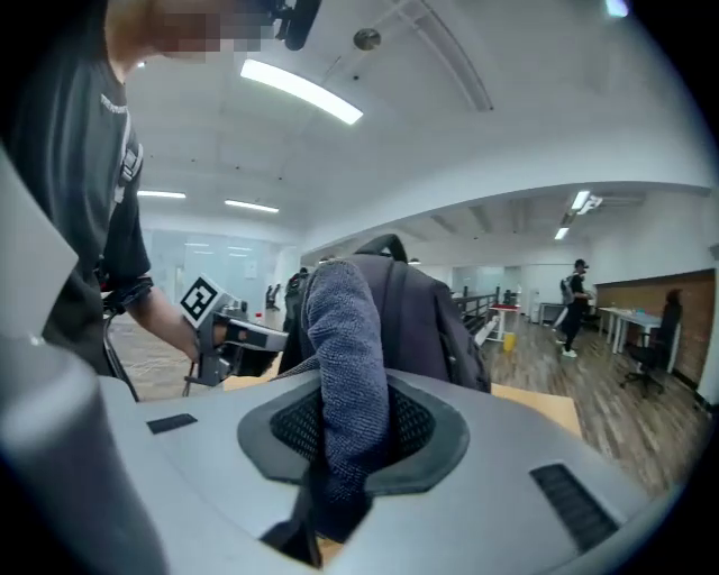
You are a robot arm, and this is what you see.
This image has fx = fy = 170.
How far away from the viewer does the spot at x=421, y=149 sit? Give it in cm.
Approximately 212.1 centimetres
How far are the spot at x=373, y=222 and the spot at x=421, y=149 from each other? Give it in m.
Approximately 1.455 metres
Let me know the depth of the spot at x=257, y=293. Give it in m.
Approximately 4.608 metres
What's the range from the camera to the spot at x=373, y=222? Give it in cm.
Approximately 294.3 centimetres
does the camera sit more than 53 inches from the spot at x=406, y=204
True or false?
True
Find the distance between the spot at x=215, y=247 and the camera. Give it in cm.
Approximately 375.0 centimetres
